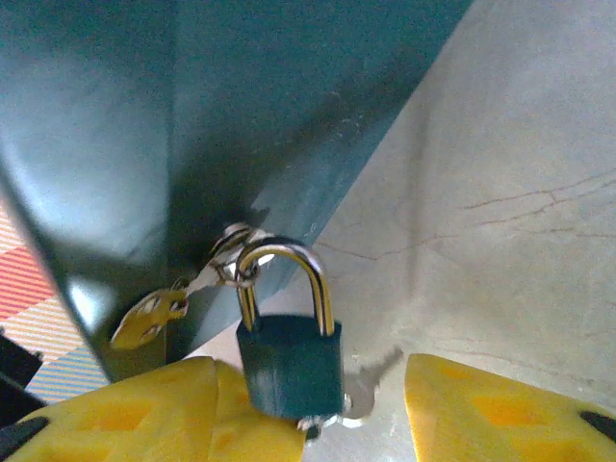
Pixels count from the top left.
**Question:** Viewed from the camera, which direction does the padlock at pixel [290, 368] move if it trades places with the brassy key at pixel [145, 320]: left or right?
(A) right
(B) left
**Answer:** (B)

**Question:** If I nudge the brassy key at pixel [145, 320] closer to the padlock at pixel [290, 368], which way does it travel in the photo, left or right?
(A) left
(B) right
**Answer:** (B)

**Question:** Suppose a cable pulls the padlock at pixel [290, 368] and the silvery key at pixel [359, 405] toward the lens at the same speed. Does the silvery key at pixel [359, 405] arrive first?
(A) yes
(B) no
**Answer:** (B)

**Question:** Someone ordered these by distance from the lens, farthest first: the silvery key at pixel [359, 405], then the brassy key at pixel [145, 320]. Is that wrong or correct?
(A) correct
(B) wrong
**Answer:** (A)

